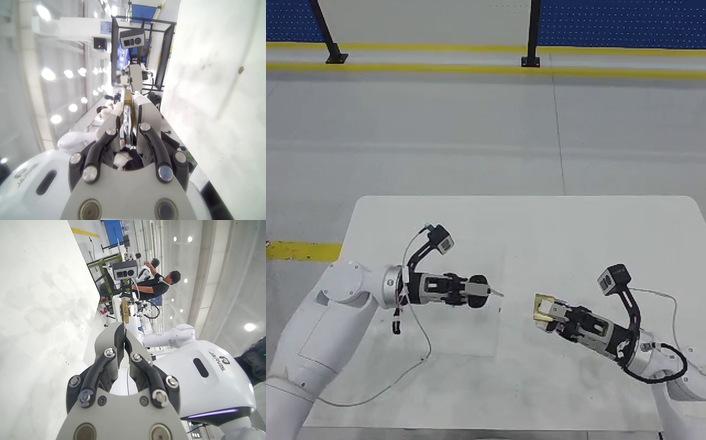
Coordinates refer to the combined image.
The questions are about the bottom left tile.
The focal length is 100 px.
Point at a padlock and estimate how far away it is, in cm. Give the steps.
Pixel: (125, 313)
Edges: (124, 297), (126, 323)
Apparent size = √((126 - 124)² + (323 - 297)²) = 26 px
Physical size ≈ 5.5 cm
Distance = focal length × physical size / apparent size = 100 × 5.5 / 26 = 21.2 cm
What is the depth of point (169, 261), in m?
4.554
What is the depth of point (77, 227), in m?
1.965
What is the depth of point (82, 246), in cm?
208.0
